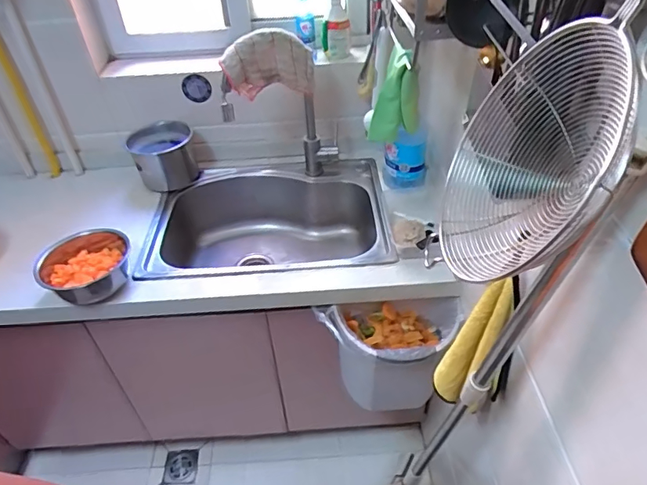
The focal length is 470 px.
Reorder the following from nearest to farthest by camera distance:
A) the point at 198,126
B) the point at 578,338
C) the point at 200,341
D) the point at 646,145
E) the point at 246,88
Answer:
1. the point at 646,145
2. the point at 578,338
3. the point at 246,88
4. the point at 200,341
5. the point at 198,126

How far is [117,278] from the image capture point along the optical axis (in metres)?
0.98

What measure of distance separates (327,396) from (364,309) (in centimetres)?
45.0

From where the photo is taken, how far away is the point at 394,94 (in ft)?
2.72

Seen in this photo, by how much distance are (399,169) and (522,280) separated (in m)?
0.57

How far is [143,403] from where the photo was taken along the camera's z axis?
50.60 inches

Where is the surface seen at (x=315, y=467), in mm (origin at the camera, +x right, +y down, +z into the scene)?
(-26, 699, 1457)

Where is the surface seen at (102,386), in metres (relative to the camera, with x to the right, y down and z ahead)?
(-0.583, 0.381, 1.236)

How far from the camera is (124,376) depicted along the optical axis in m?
1.22

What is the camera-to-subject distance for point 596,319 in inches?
20.65

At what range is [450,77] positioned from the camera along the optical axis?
1.09 meters

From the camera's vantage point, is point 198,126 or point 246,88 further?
point 198,126

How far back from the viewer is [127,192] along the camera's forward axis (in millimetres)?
1287

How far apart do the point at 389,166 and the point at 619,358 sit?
774 mm

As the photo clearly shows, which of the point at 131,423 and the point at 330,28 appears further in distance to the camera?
the point at 131,423

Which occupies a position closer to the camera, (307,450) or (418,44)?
(418,44)

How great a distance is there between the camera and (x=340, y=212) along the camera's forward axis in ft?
4.30

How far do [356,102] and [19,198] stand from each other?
99.2cm

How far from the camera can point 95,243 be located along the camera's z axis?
41.20 inches

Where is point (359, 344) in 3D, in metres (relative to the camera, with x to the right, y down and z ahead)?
(0.072, 0.206, 0.946)

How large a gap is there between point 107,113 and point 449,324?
3.395 ft

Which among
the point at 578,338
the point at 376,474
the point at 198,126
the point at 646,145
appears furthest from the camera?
the point at 376,474

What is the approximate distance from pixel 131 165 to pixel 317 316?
28.42 inches
